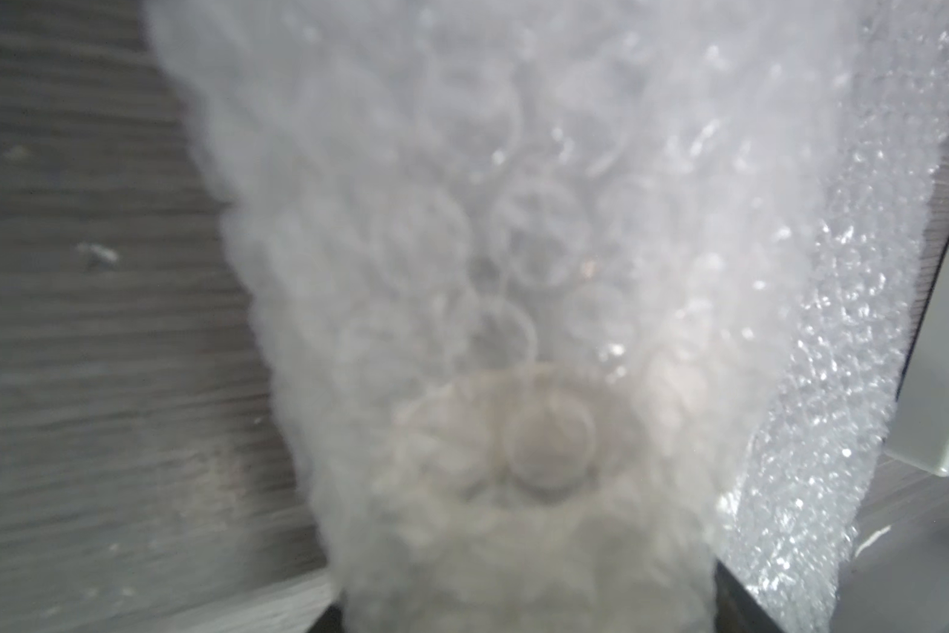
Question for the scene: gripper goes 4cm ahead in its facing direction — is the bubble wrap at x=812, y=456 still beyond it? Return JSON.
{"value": true}
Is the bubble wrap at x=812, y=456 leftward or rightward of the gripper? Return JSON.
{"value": "right"}
